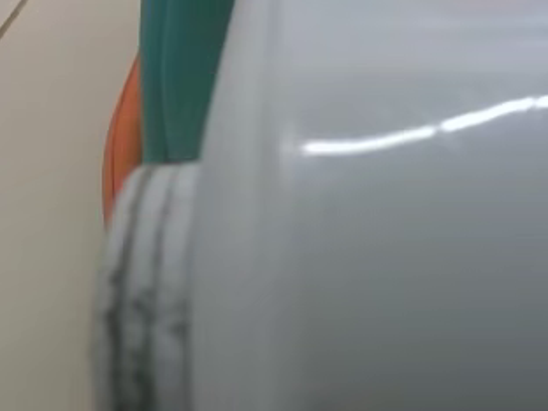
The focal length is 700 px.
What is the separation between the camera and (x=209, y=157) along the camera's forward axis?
0.238ft

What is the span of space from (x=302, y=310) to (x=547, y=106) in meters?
0.03

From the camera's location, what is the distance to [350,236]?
0.06 metres

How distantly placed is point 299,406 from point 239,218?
0.02 metres

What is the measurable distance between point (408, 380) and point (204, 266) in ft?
0.07

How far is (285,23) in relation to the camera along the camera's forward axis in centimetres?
7.6

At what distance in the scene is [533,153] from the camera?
6.1cm

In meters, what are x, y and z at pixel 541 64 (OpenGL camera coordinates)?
(0.026, 0.014, -0.067)

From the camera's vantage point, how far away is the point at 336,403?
0.197ft

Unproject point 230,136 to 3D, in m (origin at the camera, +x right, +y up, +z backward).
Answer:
(-0.004, 0.007, -0.070)

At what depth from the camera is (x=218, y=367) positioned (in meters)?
0.07

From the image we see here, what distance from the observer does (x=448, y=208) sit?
6.0 centimetres

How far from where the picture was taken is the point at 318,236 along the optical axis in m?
0.06

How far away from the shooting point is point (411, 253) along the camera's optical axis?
0.197ft

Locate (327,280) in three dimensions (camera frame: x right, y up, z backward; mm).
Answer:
(5, -7, -61)
